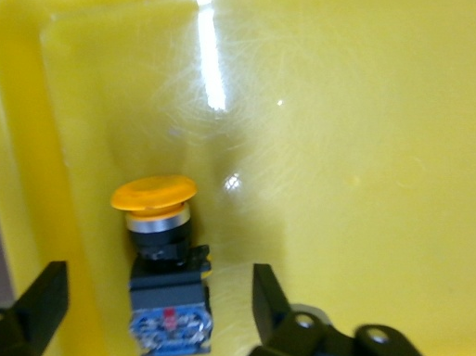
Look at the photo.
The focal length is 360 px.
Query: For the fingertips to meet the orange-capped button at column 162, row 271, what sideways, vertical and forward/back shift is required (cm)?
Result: 0.0 cm left, 0.3 cm up and 0.1 cm back.
